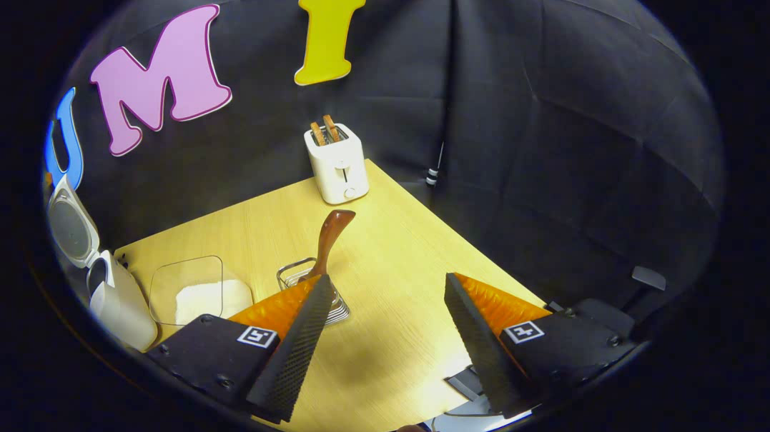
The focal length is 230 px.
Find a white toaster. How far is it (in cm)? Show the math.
Position in the image: (337, 159)
Edges: (313, 169), (362, 156)
Span in the image = √((362 - 313)² + (169 - 156)²) = 51 px
True span ≈ 12.4 cm
Depth = focal length × true span / span in the image = 230 × 12.4 / 51 = 55.9 cm
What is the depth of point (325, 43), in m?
0.454
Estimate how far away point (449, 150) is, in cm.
72.9
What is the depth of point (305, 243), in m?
0.477
